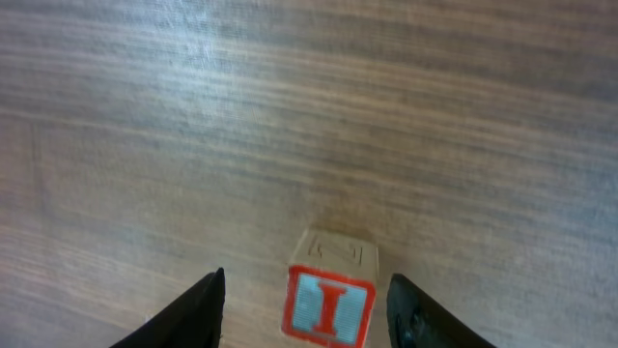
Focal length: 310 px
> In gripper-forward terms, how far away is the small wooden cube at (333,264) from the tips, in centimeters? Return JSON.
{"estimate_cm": 1.5}
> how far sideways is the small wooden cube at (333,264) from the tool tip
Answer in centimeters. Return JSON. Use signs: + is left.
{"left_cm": -1.0}
